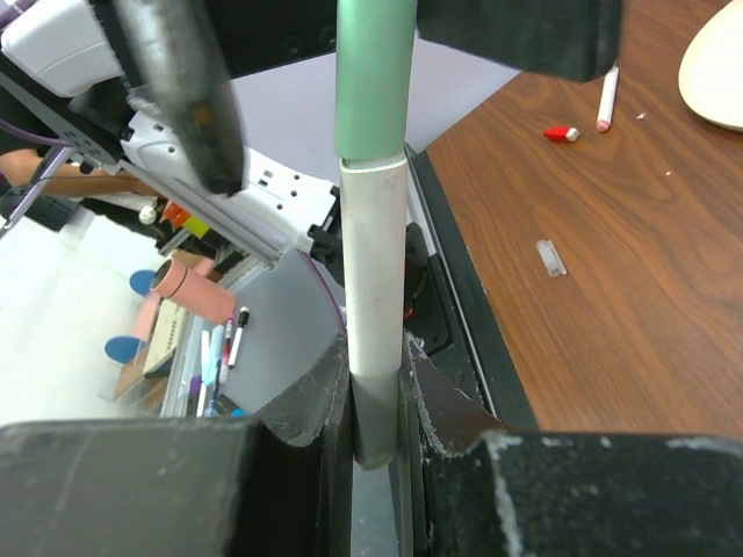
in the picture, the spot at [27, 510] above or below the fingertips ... below
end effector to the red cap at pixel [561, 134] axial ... 14.3 in
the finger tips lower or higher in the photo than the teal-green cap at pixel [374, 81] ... lower
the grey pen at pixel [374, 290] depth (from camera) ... 3.6 in
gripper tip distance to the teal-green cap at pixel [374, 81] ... 3.7 in
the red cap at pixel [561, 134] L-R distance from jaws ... 7.8 in right
